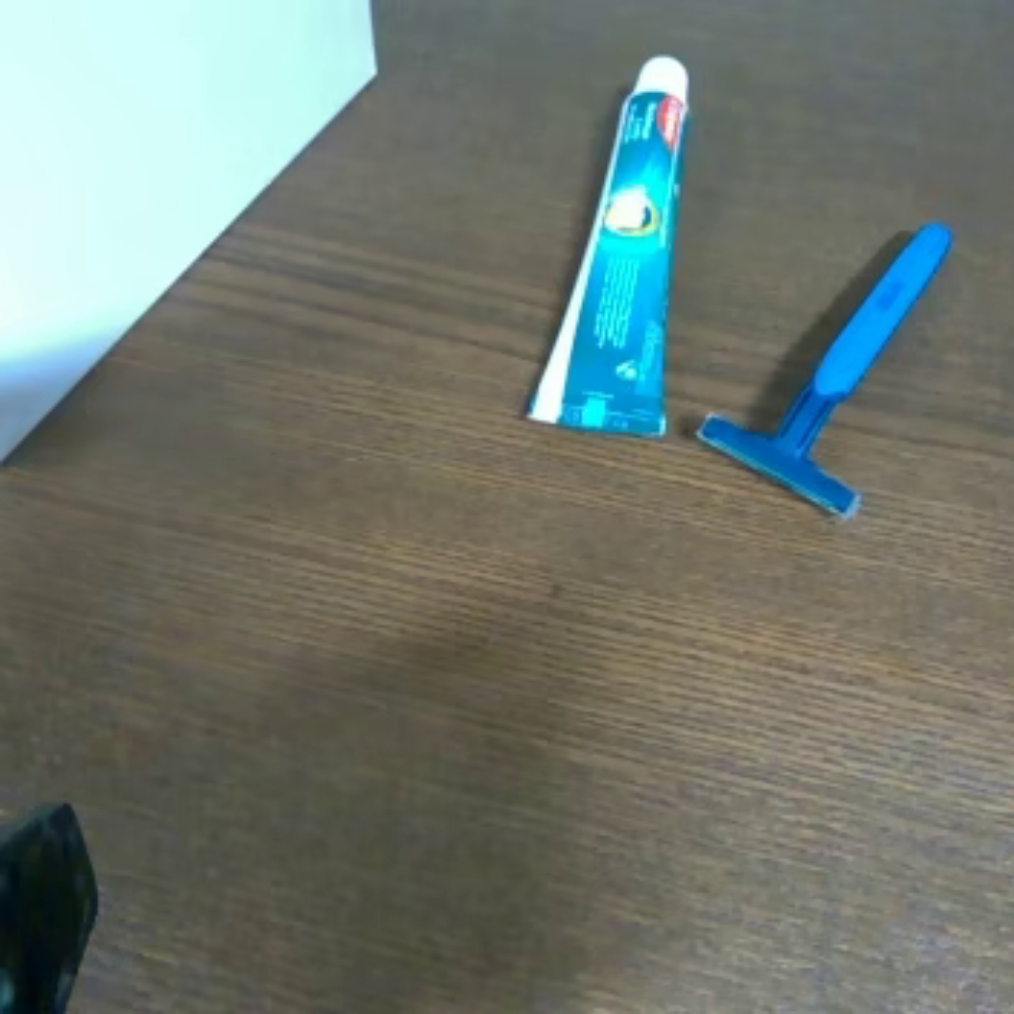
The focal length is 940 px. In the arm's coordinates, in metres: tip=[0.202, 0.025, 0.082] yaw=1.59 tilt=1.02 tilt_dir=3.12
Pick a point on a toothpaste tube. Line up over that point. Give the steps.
Toothpaste tube: at (609, 246)
Spot straight below the gripper: (510, 984)
Gap right in the picture ≈ 0.024 m
Gap up in the picture ≈ 0.183 m
Picture right, in the arm's axes = (cos(yaw), sin(yaw)) = (cos(1.59), sin(1.59)) = (-0.019, 1.000)
Picture up, in the arm's axes = (-sin(yaw), cos(yaw)) = (-1.000, -0.019)
Move = gap right × picture right + gap up × picture up = 0.024 × (-0.019, 1.000) + 0.183 × (-1.000, -0.019) = (-0.183, 0.021) m
Goal = tip + move = (0.202, 0.025) + (-0.183, 0.021) = (0.019, 0.046) m
Length of the move = √((-0.183)² + 0.021²) = 0.184 m
Lined up already (within 0.02 m)? 0.184 ≥ 0.02, so no
